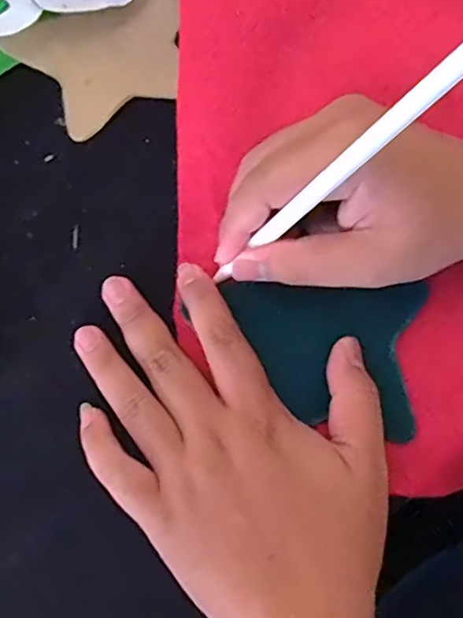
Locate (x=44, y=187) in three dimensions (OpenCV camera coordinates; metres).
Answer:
(-0.101, -0.065, 0.301)

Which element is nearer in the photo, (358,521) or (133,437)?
(358,521)

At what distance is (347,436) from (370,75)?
7.73 inches

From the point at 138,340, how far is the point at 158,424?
1.67 inches

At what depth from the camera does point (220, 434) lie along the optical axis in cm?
24.6

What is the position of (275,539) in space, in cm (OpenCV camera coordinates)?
(1.7, 9.0, 22.3)

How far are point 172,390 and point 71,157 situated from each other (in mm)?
141

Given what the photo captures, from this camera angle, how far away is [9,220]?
298 millimetres

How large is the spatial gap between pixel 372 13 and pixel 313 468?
0.25m

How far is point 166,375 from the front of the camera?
26.2cm

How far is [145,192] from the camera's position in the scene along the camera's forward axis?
0.30 m

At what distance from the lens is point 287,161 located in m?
0.23

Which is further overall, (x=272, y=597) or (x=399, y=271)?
(x=399, y=271)

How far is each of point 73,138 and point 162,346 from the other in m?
0.13

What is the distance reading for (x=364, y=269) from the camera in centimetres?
24.8

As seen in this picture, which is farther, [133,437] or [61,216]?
[61,216]

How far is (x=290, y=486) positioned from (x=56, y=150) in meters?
0.21

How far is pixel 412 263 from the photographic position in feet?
0.82

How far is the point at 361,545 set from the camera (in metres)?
0.23

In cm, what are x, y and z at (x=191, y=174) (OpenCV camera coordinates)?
(-2.0, -6.9, 28.5)

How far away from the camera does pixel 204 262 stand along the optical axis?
0.29 meters

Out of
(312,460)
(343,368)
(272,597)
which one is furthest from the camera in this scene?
(343,368)

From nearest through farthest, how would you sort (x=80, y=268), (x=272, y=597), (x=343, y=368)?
(x=272, y=597) < (x=343, y=368) < (x=80, y=268)
